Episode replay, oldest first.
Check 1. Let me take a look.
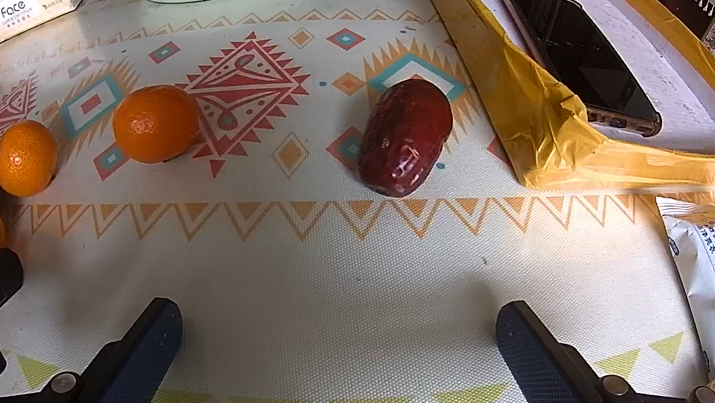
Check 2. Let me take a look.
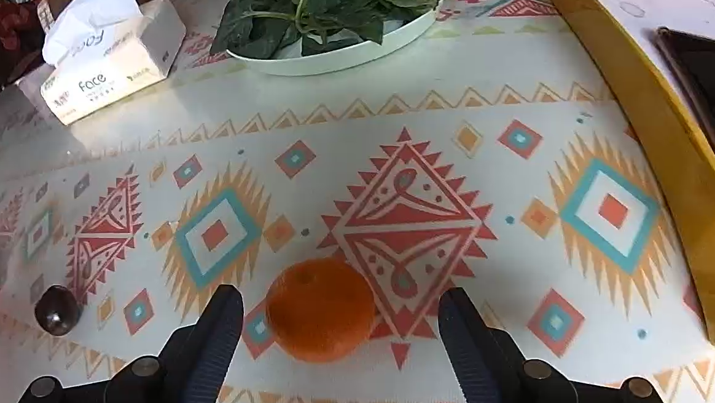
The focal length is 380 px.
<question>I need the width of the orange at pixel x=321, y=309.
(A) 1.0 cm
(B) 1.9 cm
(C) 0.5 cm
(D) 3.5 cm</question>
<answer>(D)</answer>
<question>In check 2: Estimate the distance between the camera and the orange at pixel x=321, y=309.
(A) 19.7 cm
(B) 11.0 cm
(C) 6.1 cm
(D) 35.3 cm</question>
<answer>(B)</answer>
